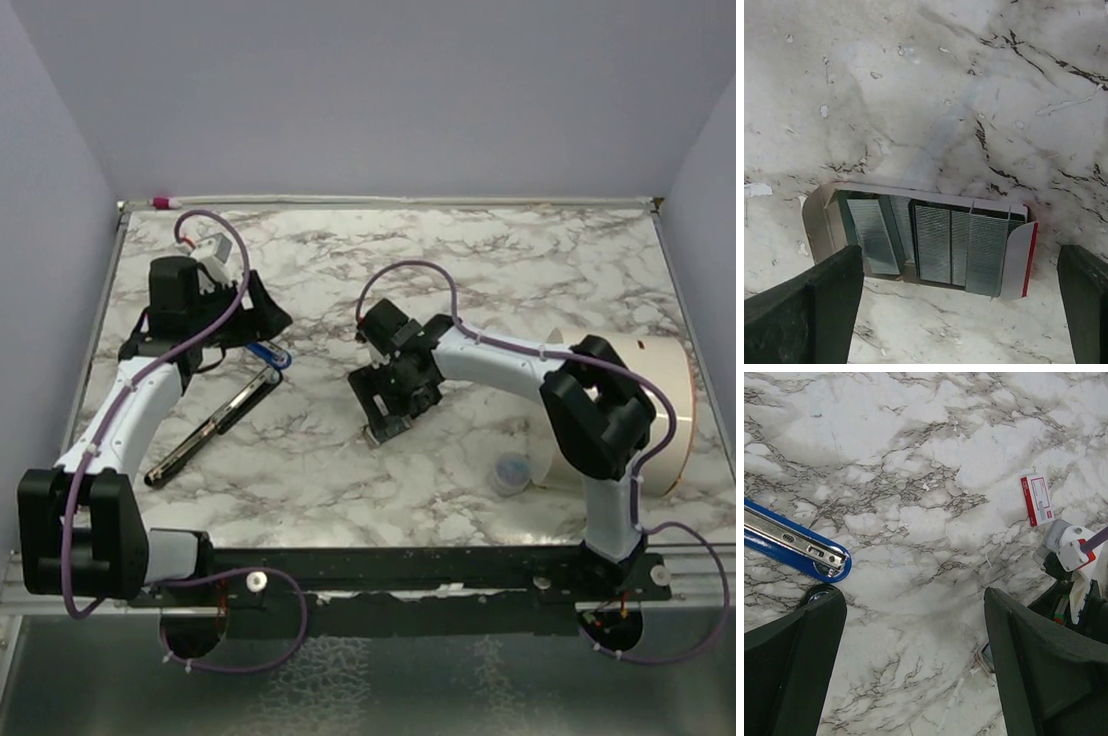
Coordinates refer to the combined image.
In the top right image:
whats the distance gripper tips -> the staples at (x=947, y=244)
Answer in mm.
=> 7 millimetres.
